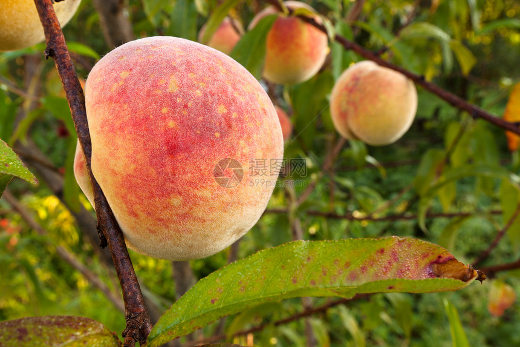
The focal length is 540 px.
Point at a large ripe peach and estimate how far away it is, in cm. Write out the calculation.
Pixel: (179, 145)
Edge pixels: (145, 38), (216, 251)
Apparent size = sqrt((216 - 145)**2 + (251 - 38)**2) = 225 px
Real size ~ 7.3 cm
Distance from the camera = focal length * real size / apparent size = 540 * 7.3 / 225 = 17.5 cm
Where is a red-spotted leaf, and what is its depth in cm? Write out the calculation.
Pixel: (314, 278)
Edge pixels: (159, 319), (481, 273)
Apparent size = sqrt((481 - 159)**2 + (319 - 273)**2) = 325 px
Real size ~ 10.0 cm
Distance from the camera = focal length * real size / apparent size = 540 * 10.0 / 325 = 16.6 cm
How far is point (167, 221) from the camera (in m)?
0.177
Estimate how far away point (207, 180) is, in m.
0.176
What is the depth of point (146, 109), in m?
0.173
